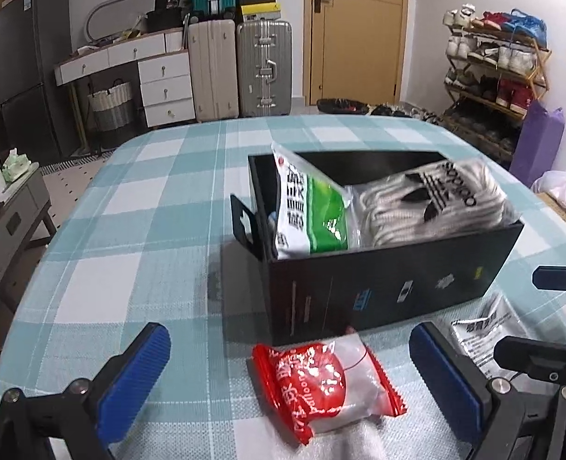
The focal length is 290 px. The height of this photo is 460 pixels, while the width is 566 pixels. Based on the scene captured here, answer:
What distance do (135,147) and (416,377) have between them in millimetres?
524

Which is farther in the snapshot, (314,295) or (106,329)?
(106,329)

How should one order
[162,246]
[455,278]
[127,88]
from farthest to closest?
[127,88] → [162,246] → [455,278]

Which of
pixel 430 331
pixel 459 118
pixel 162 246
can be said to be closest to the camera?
pixel 430 331

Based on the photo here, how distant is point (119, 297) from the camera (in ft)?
0.638

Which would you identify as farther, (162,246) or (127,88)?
(127,88)

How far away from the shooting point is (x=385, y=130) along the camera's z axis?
501 millimetres

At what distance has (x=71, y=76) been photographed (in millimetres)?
1332

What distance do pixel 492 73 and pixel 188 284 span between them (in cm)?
190.0

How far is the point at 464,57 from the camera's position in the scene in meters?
1.180

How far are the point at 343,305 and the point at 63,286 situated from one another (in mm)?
236

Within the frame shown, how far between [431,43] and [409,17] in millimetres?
369

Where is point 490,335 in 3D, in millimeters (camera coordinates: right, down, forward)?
(147, 73, 153)

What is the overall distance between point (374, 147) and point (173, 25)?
68.93 inches

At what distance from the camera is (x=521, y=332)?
5.80 inches

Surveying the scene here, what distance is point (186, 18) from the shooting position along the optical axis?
54.13 inches

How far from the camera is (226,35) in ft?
4.772

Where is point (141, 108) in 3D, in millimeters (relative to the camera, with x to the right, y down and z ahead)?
(-1005, -869, 1735)

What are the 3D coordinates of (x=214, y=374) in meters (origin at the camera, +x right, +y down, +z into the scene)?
(-0.041, 0.085, 0.151)

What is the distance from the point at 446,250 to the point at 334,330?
0.082 metres

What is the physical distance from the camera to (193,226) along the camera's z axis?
265 mm

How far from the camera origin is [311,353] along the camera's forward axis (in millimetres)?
138

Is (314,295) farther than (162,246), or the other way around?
(162,246)
